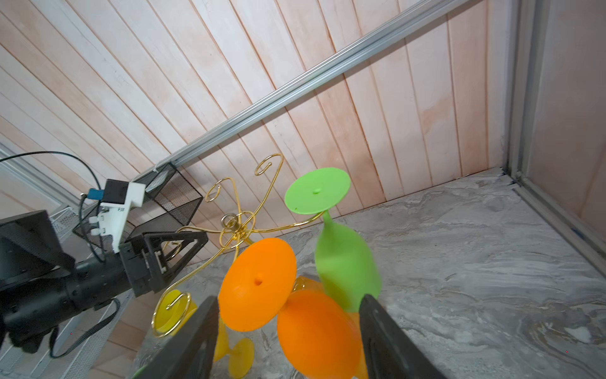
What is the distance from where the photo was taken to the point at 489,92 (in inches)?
16.91

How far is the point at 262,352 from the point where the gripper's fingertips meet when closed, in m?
0.498

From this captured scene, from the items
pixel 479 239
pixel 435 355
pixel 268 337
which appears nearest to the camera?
pixel 435 355

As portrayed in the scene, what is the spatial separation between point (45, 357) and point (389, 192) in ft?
3.193

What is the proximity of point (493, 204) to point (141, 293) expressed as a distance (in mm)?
648

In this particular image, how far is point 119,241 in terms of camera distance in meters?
0.282

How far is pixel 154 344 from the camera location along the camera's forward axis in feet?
2.220

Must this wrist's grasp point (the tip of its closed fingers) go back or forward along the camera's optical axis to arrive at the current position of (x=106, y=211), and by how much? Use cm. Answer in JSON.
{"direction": "forward", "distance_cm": 19.4}

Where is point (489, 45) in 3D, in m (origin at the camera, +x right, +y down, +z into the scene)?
(0.367, -0.241, 0.385)

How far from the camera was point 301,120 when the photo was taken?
508 mm

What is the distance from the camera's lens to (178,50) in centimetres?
44.7

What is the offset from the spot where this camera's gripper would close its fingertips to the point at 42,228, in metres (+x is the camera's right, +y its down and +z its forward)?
(-0.275, -0.006, 0.143)

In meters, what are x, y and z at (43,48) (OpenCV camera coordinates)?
(-0.539, -0.285, 0.464)

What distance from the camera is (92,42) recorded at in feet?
1.482

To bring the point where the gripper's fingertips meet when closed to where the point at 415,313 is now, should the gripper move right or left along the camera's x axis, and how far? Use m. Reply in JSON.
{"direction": "right", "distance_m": 0.236}

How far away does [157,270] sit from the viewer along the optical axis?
0.862 ft

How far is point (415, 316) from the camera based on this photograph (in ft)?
1.268

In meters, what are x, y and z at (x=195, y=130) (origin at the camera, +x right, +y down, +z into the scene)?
(-0.242, -0.136, 0.552)

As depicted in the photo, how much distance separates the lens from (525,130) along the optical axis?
0.430m

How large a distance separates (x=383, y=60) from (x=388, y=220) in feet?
1.142

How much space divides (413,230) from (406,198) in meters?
0.098

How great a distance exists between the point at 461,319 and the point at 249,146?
1.780 ft

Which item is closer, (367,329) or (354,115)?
(367,329)

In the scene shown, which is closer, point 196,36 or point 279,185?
point 196,36

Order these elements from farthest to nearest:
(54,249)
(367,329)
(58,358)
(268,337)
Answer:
(58,358), (268,337), (54,249), (367,329)

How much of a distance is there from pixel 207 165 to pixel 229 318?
508 millimetres

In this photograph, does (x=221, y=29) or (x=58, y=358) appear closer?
(x=221, y=29)
